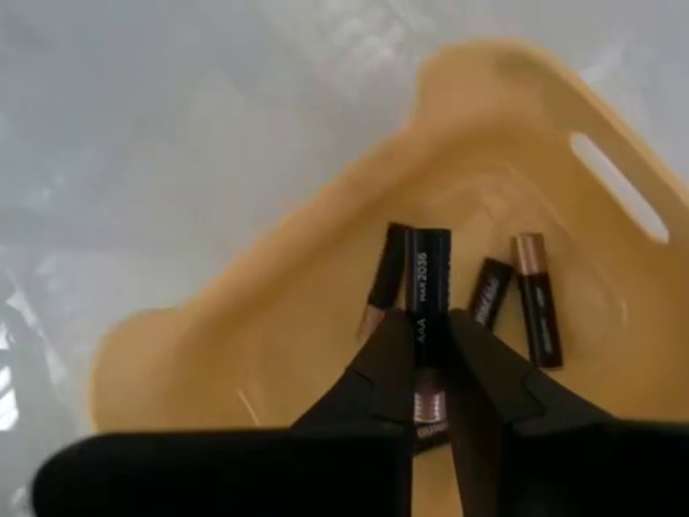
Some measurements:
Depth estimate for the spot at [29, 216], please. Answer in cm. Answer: About 23.6 cm from the camera.
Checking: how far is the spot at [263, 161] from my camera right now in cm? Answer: That's 19.3 cm.
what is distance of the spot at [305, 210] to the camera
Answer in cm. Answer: I'd say 14.3 cm.
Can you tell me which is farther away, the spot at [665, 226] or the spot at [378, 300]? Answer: Probably the spot at [378, 300].
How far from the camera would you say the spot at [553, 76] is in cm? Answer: Around 10.1 cm.
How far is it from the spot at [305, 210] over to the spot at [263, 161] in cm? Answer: Estimated: 6.0 cm.
